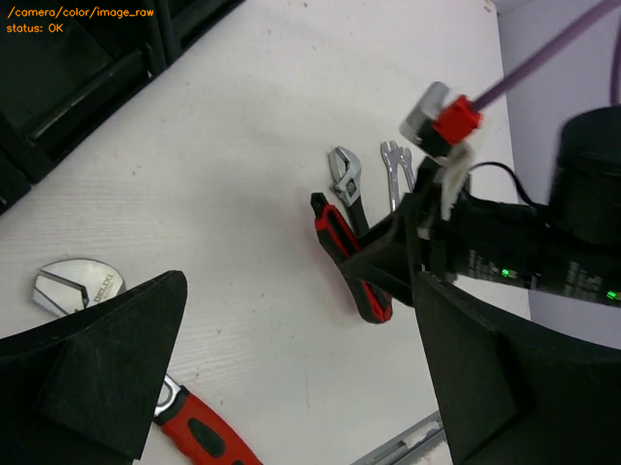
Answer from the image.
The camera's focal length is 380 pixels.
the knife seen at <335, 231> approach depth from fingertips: 140 millimeters
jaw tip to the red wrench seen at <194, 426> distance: 186 millimeters
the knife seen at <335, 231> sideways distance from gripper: 26 millimeters right
